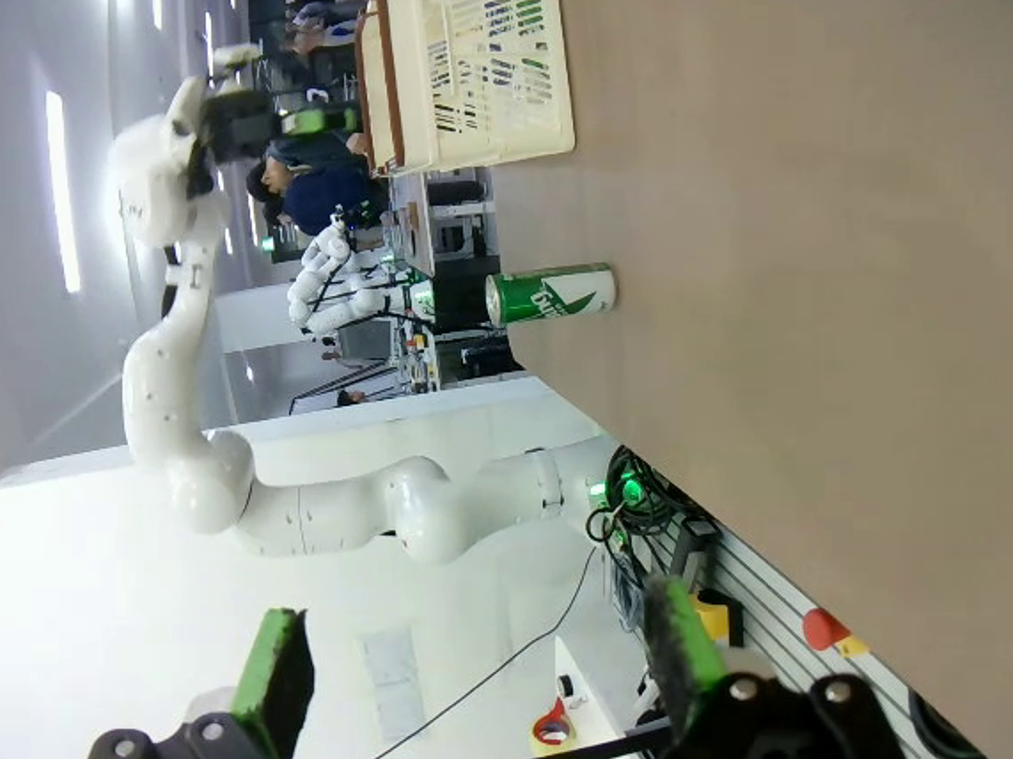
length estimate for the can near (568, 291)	13.7 centimetres
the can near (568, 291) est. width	4.8 centimetres
